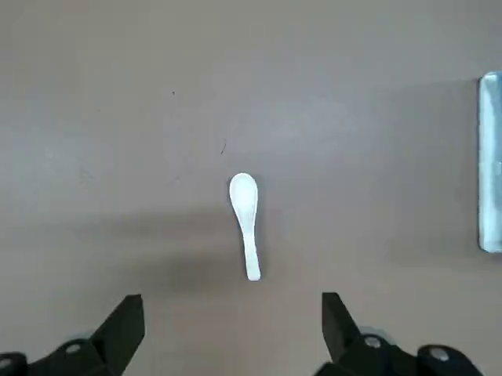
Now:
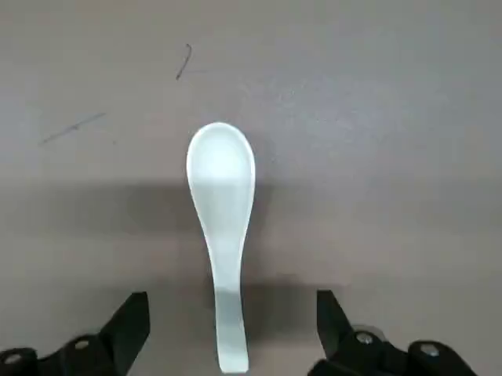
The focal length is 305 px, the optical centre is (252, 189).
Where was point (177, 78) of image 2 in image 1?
[221, 153]
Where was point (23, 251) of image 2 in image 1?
[156, 232]
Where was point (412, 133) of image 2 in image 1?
[320, 170]
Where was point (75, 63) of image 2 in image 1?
[176, 150]
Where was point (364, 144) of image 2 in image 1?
[300, 176]
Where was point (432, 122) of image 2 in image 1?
[328, 164]
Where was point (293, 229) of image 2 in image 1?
[273, 214]
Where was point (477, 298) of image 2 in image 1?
[355, 239]
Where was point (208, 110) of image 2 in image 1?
[233, 166]
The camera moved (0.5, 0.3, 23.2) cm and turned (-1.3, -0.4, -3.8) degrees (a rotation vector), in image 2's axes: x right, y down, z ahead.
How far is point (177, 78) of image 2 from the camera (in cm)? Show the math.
Match in image 1: (221, 153)
Lens distortion: small
With the camera's turn undone = (221, 153) rotated by (1.3, 0.4, 3.8) degrees = (226, 144)
Disparity in y = 144 - 78 = 66 px
Pixels from centre = 144 - 189 = -45 px
Depth = (focal length * move down - pixels from centre * move ahead) / disparity = (305 * 0.3 - (-45) * 23.2) / 66 = (91.5 - (-1044)) / 66 = 1135.5 / 66 = 17.2 cm
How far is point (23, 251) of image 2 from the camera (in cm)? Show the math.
Match in image 1: (156, 232)
Lens distortion: small
With the camera's turn undone = (156, 232) rotated by (1.3, 0.4, 3.8) degrees = (156, 219)
Disparity in x = 156 - 23 = 133 px
Pixels from centre = 156 - 252 = -96 px
Depth = (focal length * move right - pixels from centre * move ahead) / disparity = (305 * 0.5 - (-96) * 23.2) / 133 = (152.5 - (-2227.2)) / 133 = 2379.7 / 133 = 17.9 cm
